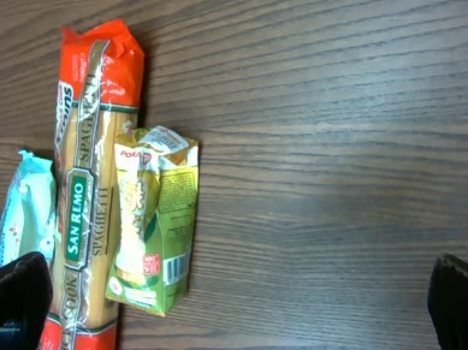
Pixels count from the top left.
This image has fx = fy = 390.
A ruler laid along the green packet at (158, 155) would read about 13.7 centimetres.
